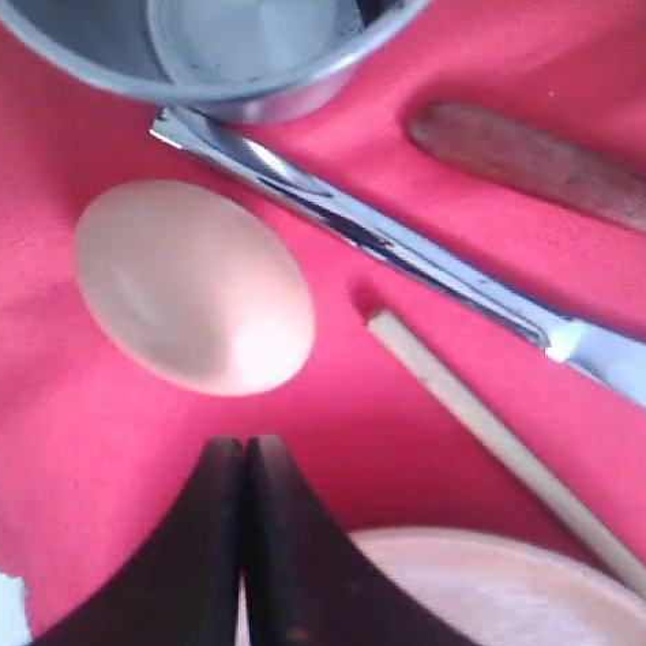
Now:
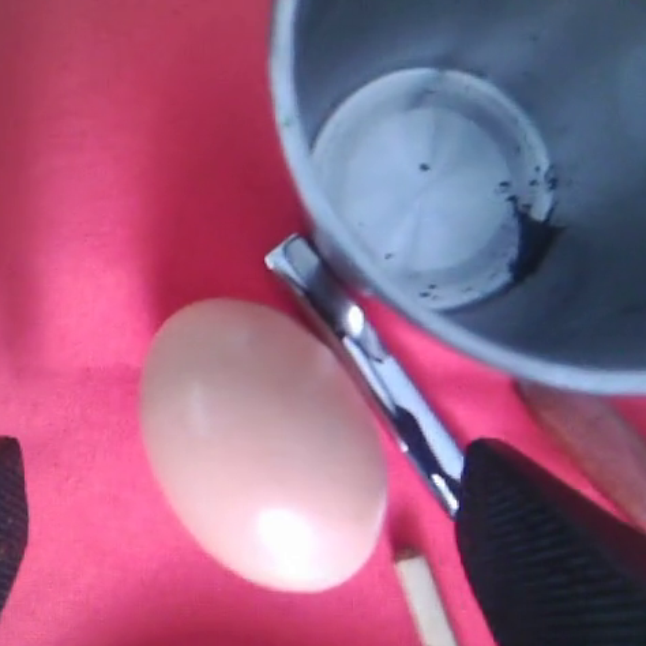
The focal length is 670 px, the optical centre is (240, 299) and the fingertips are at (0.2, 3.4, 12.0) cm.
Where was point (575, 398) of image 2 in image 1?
[457, 115]
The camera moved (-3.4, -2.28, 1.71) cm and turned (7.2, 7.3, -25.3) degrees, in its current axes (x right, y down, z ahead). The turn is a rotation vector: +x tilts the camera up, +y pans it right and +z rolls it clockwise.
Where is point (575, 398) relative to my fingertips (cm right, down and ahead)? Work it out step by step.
Same point in image 1: (457, 115)
Lens distortion: small
Without the rotation = (457, 115) rotated by (-7.2, -7.3, 25.3) degrees = (402, 291)
Parallax in x = 402 - 575 = -173 px
Pixels from centre = 402 - 240 = 162 px
Depth = (focal length * move right - pixels from centre * move ahead) / parallax = (670 * (-3.4) - 162 * 1.71) / (-173) = (-2278 - 277.02) / (-173) = -2555.02 / (-173) = 14.8 cm
Right of the camera = (x - centre x) * depth / focal length = (575 - 240) * 14.8 / 670 = 7.4 cm
Down from the camera = (y - centre y) * depth / focal length = (398 - 299) * 14.8 / 670 = 2.2 cm
From the fingertips = (right, down, depth) - fingertips = (7.4, 2.2, 14.8) - (0.2, 3.4, 12.0) = (7.2, -1.2, 2.8) cm
Between the fingers? no
